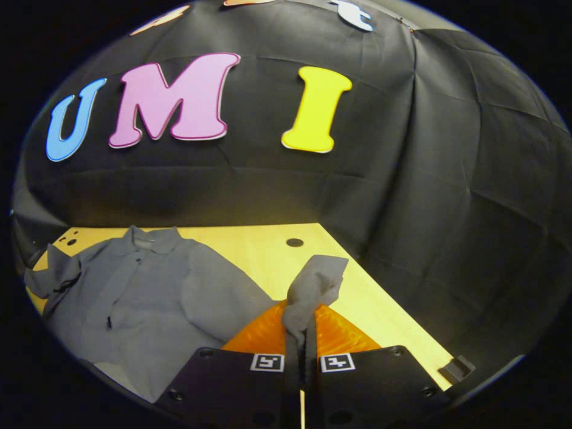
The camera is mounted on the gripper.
Depth to the point at x=230, y=111, please. (Unit: millimeters) A rough figure will do. 426 millimetres.
Depth to the table @ x=270, y=251, please. (Unit: millimeters) A rough figure will do. 513 millimetres.
Depth to the point at x=357, y=214, please. (Unit: millimeters) A rough figure will do. 697 millimetres.
Depth to the point at x=179, y=206, please. (Unit: millimeters) A rough figure will do. 545 millimetres.
